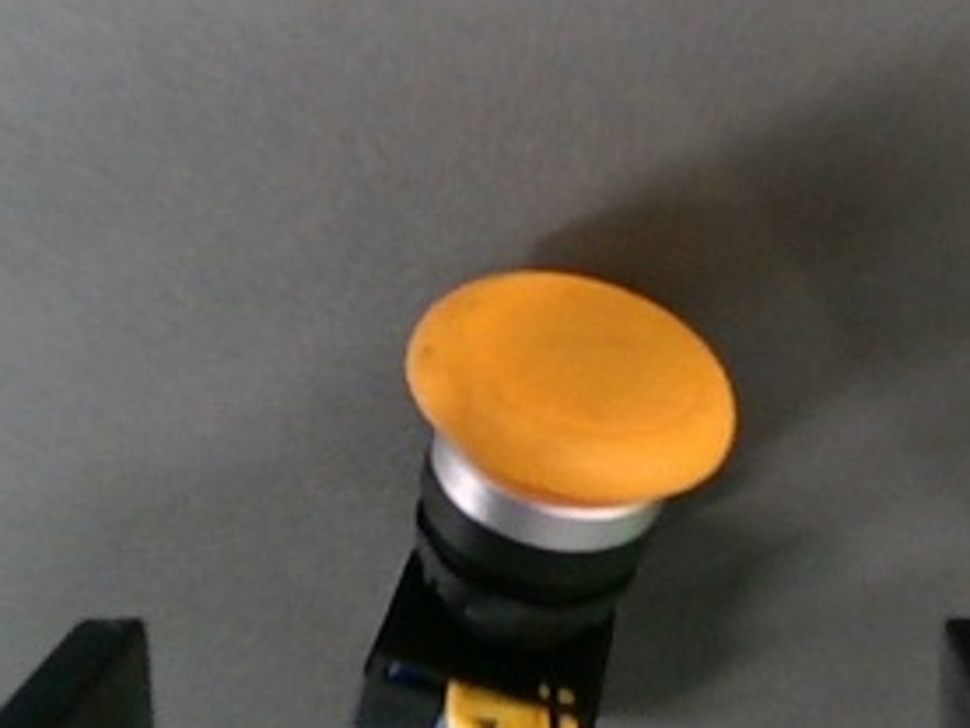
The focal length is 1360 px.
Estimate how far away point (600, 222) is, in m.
0.17
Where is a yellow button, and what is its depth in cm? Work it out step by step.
Position in the image: (565, 379)
Opposite edges: (409, 370), (733, 406)
Apparent span = sqrt((733 - 409)^2 + (406 - 370)^2) = 326 px
Real span ≈ 4.0 cm
Distance = focal length * real span / apparent span = 1360 * 4.0 / 326 = 16.7 cm
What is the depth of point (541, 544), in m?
0.16
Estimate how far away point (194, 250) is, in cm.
18.3
